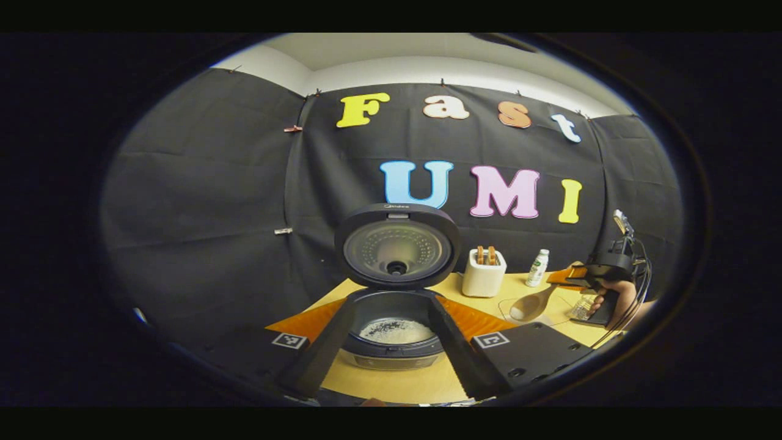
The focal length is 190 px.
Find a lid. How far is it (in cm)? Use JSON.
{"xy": [394, 239], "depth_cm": 37.2}
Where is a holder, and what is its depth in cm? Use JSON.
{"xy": [481, 282], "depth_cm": 59.5}
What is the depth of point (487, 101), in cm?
73.5
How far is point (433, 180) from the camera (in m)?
0.88
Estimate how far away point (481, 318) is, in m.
0.10
